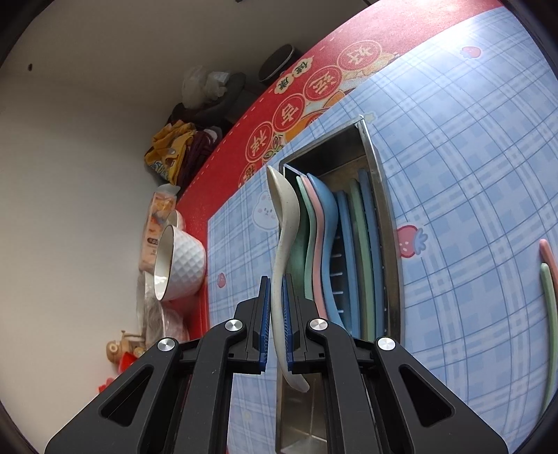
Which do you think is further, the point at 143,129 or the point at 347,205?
the point at 143,129

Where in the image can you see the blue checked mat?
(471, 157)

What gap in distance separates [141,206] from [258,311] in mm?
841

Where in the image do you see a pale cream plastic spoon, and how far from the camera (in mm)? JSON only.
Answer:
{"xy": [284, 217], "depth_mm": 124}

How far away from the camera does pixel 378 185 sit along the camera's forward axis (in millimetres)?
123

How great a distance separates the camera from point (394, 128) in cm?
15.8

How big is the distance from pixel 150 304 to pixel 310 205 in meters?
0.413

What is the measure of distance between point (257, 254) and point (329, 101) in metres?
0.216

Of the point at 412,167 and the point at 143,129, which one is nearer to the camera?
the point at 412,167

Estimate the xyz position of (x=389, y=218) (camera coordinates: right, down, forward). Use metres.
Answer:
(0.067, -0.008, 0.114)

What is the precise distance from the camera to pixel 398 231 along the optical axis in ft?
0.469

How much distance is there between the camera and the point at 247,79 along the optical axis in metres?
0.895

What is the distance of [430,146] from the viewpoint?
0.130 meters

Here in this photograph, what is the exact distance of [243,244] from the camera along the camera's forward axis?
29.7 cm

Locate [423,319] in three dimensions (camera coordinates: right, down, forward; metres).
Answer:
(0.100, 0.059, 0.112)

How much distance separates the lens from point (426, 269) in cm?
12.0

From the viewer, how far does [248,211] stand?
308mm

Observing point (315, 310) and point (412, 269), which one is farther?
point (412, 269)

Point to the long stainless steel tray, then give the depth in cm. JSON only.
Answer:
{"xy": [382, 210], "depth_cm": 11.8}

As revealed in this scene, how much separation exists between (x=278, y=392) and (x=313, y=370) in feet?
0.342
